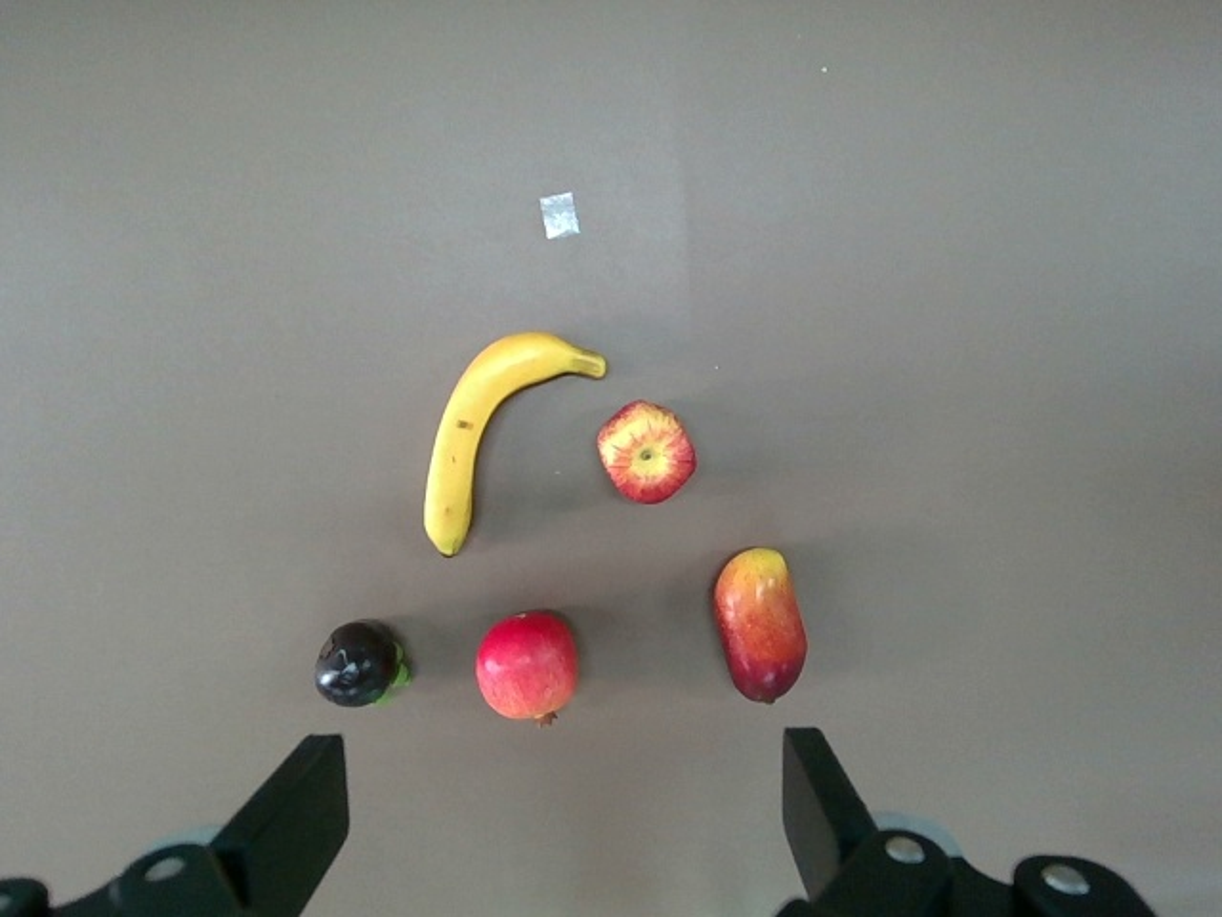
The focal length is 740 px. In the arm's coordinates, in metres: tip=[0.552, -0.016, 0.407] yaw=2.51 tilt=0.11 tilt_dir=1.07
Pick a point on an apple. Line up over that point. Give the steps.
Apple: pixel (646, 453)
Going straight down, the gripper lands at: (595, 443)
Gap right in the picture ≈ 0.036 m
Gap up in the picture ≈ 0.002 m
Picture right, in the arm's axes = (cos(yaw), sin(yaw)) = (cos(2.51), sin(2.51)) = (-0.807, 0.590)
Picture up, in the arm's axes = (-sin(yaw), cos(yaw)) = (-0.590, -0.807)
Move = gap right * picture right + gap up * picture up = 0.036 * (-0.807, 0.590) + 0.002 * (-0.590, -0.807) = (-0.030, 0.020) m
Goal = tip + move = (0.552, -0.016) + (-0.030, 0.020) = (0.522, 0.004) m
Distance to move = sqrt((-0.030)^2 + 0.020^2) = 0.036 m
Lined up already (within 0.02 m)? 0.036 >= 0.02, so no
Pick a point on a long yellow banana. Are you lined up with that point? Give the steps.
Long yellow banana: pixel (527, 358)
Going straight down, the gripper lands at: (595, 443)
Gap right in the picture ≈ -0.045 m
Gap up in the picture ≈ 0.067 m
Picture right, in the arm's axes = (cos(yaw), sin(yaw)) = (cos(2.51), sin(2.51)) = (-0.807, 0.590)
Picture up, in the arm's axes = (-sin(yaw), cos(yaw)) = (-0.590, -0.807)
Move = gap right * picture right + gap up * picture up = -0.045 * (-0.807, 0.590) + 0.067 * (-0.590, -0.807) = (-0.003, -0.081) m
Goal = tip + move = (0.552, -0.016) + (-0.003, -0.081) = (0.549, -0.097) m
Distance to move = sqrt((-0.003)^2 + (-0.081)^2) = 0.081 m
Lined up (within 0.02 m)? 0.081 >= 0.02, so no
